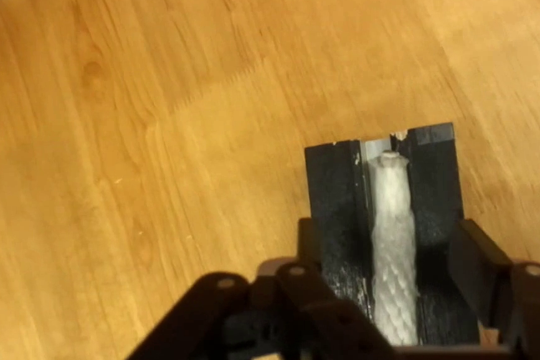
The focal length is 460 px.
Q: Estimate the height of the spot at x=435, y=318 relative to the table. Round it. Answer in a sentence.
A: Its height is 0.06 metres.
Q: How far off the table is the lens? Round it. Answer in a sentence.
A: The camera is at 0.27 metres.
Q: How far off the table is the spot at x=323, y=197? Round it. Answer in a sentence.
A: It's 0.06 metres up.
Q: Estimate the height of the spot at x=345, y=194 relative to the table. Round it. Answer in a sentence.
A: Its height is 0.06 metres.
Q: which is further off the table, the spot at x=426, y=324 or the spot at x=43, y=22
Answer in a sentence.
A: The spot at x=426, y=324 is higher.
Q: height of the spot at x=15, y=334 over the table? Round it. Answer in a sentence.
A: It's 0.00 metres up.
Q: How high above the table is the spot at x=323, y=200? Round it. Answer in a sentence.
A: Its height is 0.06 metres.
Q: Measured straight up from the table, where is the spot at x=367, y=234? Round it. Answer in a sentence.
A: Its height is 0.06 metres.
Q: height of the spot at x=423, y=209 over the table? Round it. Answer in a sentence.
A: Its height is 0.05 metres.
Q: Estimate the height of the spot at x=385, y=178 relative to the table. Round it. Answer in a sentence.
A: Its height is 0.06 metres.
